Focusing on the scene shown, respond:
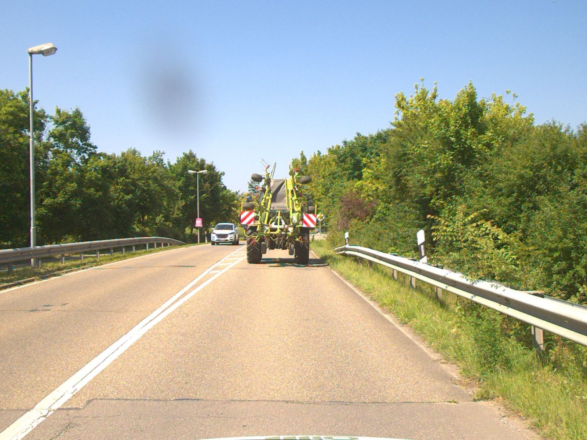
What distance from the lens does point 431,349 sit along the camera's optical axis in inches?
267

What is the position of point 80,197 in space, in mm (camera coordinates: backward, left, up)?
(-36115, 13084, 1314)

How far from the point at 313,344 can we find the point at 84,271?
1242 centimetres

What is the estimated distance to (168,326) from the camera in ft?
26.6

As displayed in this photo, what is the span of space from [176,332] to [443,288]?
16.8ft

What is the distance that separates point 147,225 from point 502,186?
163 ft

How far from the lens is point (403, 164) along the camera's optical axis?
17.7 metres

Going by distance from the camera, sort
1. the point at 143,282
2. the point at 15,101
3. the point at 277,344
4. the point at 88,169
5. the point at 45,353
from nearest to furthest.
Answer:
the point at 45,353
the point at 277,344
the point at 143,282
the point at 15,101
the point at 88,169

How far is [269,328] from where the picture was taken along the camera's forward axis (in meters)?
8.23

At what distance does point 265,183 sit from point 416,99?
7.15 meters

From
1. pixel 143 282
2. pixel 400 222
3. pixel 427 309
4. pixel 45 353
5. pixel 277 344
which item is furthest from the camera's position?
pixel 400 222

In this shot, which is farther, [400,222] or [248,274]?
[400,222]

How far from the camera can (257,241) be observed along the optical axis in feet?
65.8

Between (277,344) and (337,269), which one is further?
(337,269)

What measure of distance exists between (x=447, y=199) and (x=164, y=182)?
51351 mm

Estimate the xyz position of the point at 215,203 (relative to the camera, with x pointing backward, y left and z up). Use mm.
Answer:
(-78104, 10266, 2086)

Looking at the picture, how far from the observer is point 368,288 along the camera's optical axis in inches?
504

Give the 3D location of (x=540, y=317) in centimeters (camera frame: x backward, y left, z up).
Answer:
(-582, -240, -90)

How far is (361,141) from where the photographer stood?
162 ft

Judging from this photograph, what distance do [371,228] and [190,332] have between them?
24227mm

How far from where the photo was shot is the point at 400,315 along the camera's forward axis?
9099mm

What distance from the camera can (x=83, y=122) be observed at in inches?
1595

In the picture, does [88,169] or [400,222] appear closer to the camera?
[400,222]
